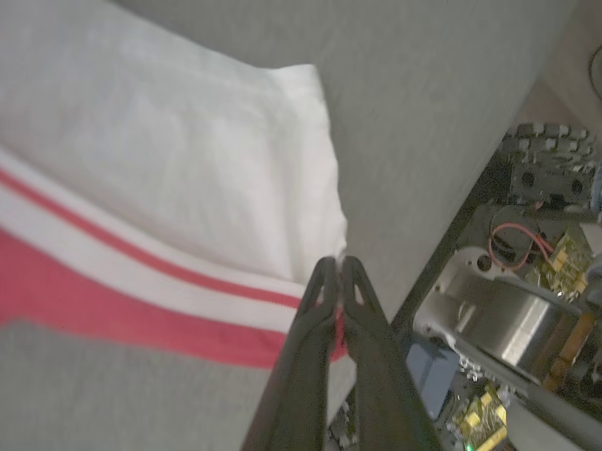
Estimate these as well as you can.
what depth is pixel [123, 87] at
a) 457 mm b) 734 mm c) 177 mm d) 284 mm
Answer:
c)
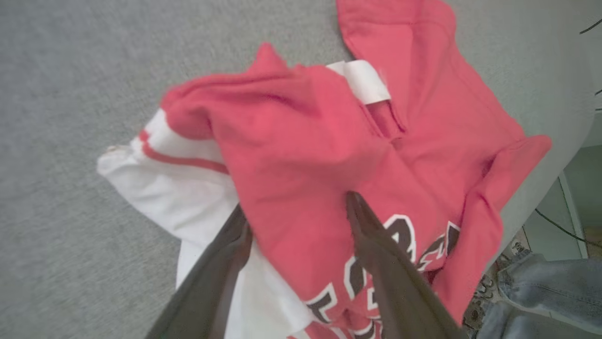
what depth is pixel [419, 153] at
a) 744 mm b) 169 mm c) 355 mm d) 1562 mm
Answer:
b)
